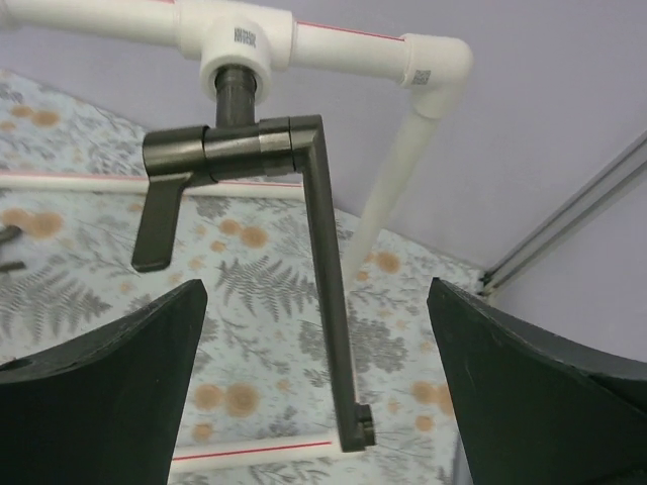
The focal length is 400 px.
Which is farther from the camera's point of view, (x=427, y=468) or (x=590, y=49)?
(x=427, y=468)

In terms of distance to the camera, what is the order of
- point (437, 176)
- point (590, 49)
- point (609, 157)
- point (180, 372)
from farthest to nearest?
point (437, 176) → point (609, 157) → point (590, 49) → point (180, 372)

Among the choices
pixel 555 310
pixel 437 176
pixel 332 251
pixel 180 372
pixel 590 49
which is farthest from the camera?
pixel 437 176

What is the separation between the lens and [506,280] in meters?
0.659

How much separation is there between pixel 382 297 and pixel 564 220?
10.80 inches

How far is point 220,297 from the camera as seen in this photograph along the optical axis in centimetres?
54.4

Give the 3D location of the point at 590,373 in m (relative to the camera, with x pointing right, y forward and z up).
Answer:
(0.044, 0.064, -0.021)

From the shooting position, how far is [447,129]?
0.521 meters

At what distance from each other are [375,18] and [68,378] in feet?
1.578

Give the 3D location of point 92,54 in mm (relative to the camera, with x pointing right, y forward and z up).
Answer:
(-358, 612, 297)

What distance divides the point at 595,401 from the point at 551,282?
560 millimetres

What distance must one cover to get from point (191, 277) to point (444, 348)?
47.2cm

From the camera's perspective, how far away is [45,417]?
0.208 ft

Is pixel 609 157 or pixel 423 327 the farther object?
pixel 423 327

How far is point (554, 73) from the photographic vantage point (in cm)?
43.0

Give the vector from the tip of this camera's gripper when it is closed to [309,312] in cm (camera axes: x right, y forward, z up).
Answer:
(-1.5, 41.0, -7.9)

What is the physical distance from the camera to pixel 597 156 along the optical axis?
481 millimetres

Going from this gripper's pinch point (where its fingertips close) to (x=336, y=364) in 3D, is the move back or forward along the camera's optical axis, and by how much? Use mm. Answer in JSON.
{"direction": "forward", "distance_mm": 68}

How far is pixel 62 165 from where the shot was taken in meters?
0.607

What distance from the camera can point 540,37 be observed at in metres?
0.409

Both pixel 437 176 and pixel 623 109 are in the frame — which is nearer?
pixel 623 109

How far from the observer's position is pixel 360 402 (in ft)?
1.660

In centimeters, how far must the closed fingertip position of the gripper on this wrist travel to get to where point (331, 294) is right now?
5.7

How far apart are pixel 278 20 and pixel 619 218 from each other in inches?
18.19

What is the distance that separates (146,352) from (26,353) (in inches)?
18.64

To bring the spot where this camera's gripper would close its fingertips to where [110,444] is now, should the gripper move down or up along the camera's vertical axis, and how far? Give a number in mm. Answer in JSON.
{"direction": "down", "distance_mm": 25}

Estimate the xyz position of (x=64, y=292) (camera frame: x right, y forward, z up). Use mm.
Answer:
(-330, 502, -62)
